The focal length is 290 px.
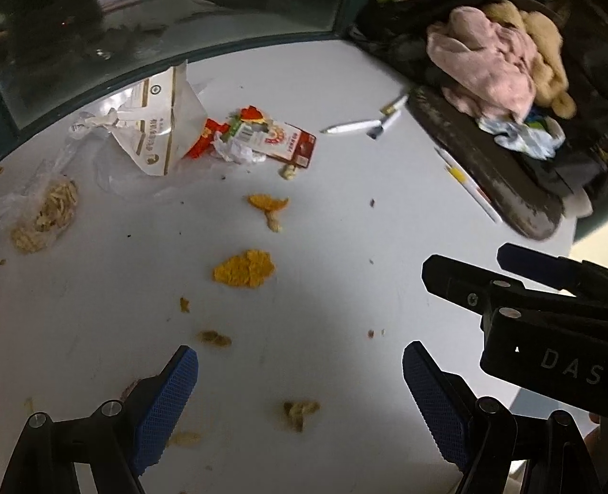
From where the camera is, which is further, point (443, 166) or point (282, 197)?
point (443, 166)

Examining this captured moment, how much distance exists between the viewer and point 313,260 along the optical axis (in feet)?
1.015

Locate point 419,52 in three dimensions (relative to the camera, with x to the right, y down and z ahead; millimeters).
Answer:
(249, -430, 502)

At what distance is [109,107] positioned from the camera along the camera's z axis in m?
0.371

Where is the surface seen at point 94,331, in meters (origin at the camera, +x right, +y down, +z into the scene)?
(-0.206, 0.078, 0.225)

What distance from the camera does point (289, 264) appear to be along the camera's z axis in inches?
11.89

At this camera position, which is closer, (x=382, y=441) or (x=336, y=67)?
(x=382, y=441)

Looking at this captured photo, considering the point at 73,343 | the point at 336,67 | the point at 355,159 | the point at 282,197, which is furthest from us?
the point at 336,67

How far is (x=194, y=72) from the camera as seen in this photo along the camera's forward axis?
0.448 m

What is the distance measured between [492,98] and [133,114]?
23.72 inches

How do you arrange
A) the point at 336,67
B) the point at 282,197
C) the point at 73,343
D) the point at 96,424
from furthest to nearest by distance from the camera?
the point at 336,67
the point at 282,197
the point at 73,343
the point at 96,424

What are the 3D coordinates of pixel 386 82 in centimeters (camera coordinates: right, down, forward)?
(17.9, -36.4, 55.2)

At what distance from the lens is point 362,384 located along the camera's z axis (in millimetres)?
255

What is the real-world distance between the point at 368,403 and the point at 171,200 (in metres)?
0.302

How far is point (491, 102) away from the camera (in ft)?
1.375

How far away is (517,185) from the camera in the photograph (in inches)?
16.52

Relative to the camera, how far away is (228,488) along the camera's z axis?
18.5cm

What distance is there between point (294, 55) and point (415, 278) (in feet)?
1.691

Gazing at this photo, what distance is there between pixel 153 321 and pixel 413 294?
0.276 metres

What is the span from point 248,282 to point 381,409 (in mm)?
182

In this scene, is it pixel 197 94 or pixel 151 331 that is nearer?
pixel 151 331

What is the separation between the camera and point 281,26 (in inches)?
20.91

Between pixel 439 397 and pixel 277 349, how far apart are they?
0.199 metres
